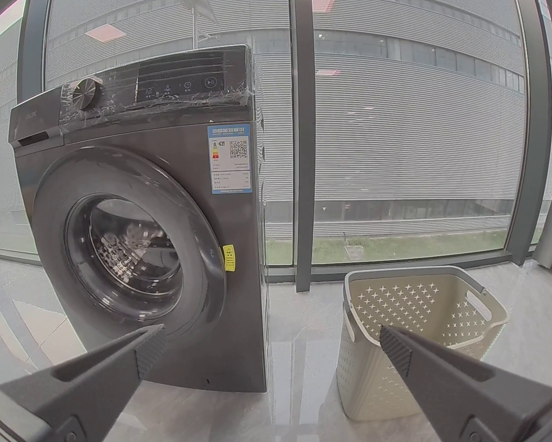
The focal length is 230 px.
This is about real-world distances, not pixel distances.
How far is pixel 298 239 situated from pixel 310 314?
31.7 centimetres

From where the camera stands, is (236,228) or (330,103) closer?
(236,228)

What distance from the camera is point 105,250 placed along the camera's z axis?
18.11 inches

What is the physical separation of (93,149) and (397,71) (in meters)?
1.101

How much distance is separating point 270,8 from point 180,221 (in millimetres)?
996

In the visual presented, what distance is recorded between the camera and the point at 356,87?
0.828 m

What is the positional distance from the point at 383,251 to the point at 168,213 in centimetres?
106.8

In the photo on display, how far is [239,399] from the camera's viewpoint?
1.836ft

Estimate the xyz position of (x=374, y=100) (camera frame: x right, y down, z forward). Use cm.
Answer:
(42.1, -50.4, 84.8)

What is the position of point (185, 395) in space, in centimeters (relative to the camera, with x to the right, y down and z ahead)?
(-26.3, 52.3, 55.2)

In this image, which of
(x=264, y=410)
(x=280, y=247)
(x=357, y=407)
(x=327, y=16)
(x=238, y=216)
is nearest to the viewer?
(x=238, y=216)

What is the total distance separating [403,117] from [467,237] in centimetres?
83.1

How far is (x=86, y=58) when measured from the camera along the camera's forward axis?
0.764 metres

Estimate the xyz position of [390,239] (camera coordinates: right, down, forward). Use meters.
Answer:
(0.587, 0.095, 1.101)

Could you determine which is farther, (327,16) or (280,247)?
(280,247)

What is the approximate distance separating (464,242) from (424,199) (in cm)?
45.8

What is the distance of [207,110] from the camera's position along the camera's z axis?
1.037 feet

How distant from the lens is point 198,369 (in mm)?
530

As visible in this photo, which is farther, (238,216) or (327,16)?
(327,16)

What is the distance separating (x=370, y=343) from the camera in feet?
1.218

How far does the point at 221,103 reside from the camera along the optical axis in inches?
12.28

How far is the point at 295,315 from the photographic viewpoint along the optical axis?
902 mm

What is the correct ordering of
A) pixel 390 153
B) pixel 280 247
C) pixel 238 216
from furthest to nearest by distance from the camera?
pixel 280 247 > pixel 390 153 > pixel 238 216
